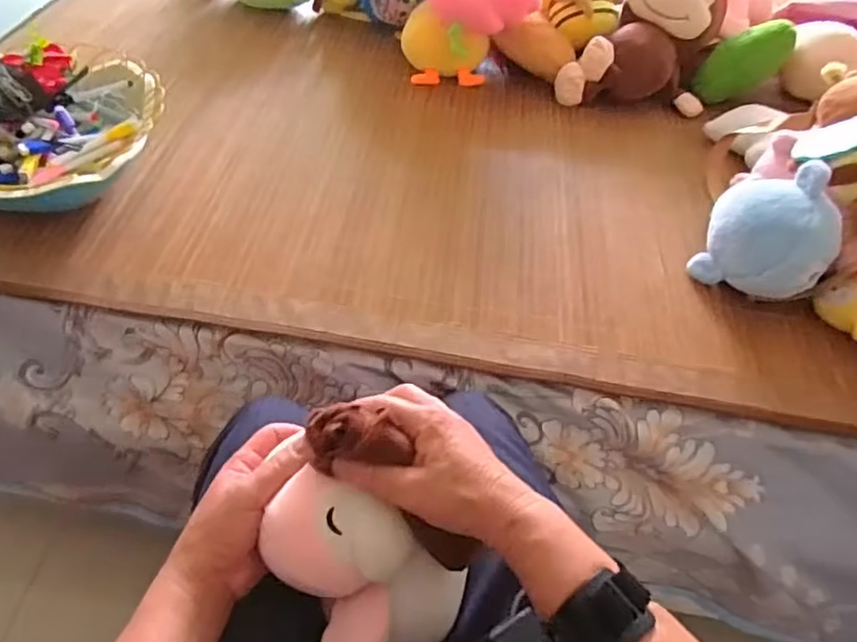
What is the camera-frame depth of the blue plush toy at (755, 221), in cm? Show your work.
Edge pixels: (687, 260), (836, 259)
Actual size across the line of sight ≈ 17.7 cm
Size in the image = √((836 − 687)² + (260 − 259)²) = 149 px
Focal length ≈ 620 px
Distance from the camera = focal length × actual size ÷ size in the image = 620 × 17.7 ÷ 149 = 73.7 cm
